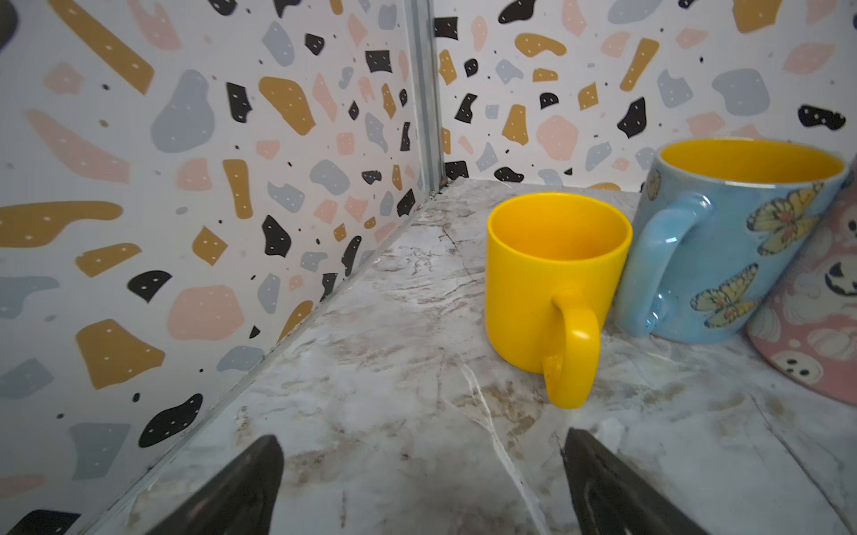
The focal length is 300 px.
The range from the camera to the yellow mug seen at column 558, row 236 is 21.7 centimetres.
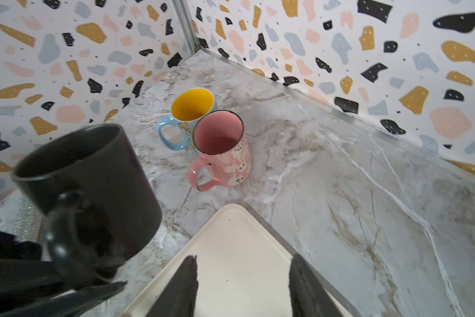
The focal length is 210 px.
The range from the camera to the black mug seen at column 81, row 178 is 15.2 centimetres.
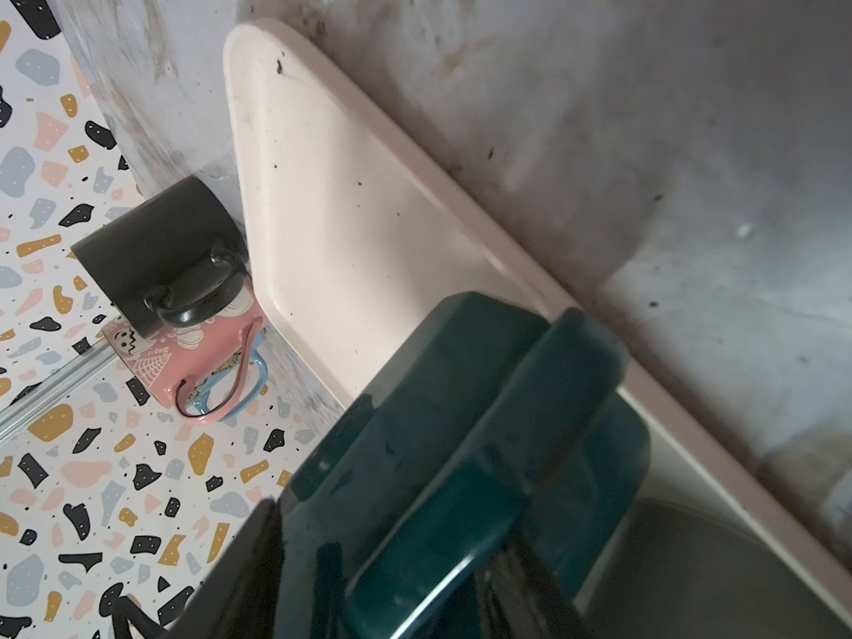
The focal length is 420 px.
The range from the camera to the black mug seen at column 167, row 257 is 29.9 centimetres.
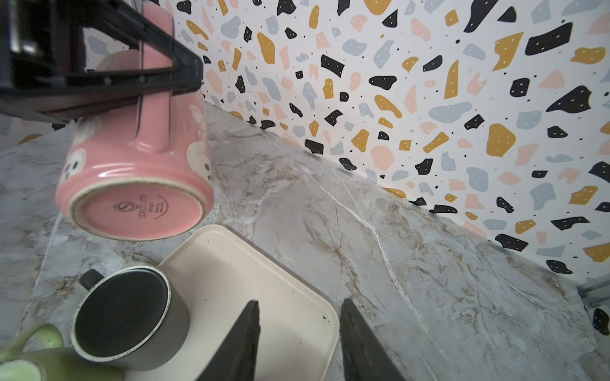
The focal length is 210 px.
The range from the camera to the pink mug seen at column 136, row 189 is 13.1 centimetres.
